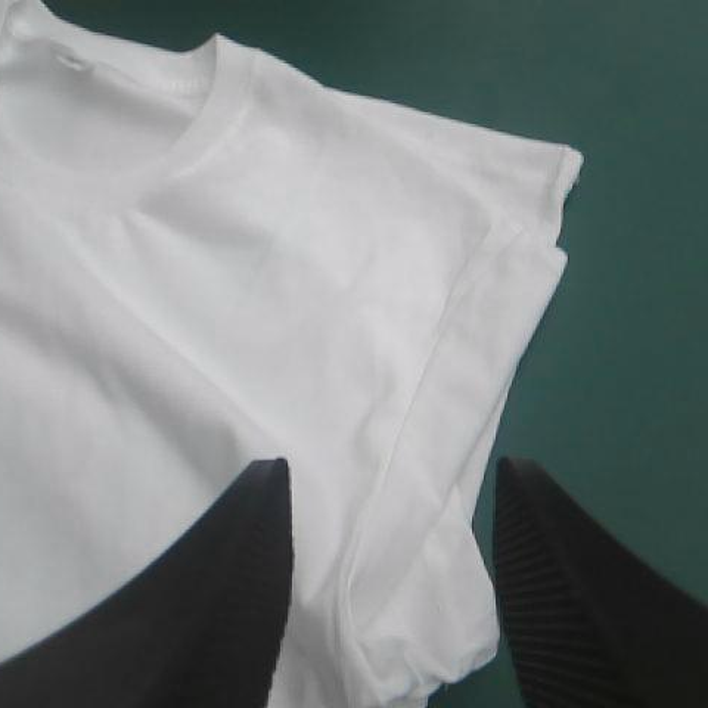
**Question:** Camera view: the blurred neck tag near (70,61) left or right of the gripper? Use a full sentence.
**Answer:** The blurred neck tag near (70,61) is positioned to the gripper's left.

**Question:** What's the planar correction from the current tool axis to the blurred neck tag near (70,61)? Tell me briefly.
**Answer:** You'd move 17.5 centimeters left and 6.3 centimeters up.

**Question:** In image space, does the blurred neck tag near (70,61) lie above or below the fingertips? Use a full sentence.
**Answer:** In the image, the blurred neck tag near (70,61) is above the fingertips.

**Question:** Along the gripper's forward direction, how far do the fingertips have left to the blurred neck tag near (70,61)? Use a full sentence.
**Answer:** The remaining forward travel before the fingers are even with the blurred neck tag near (70,61) is 33.3 centimeters.

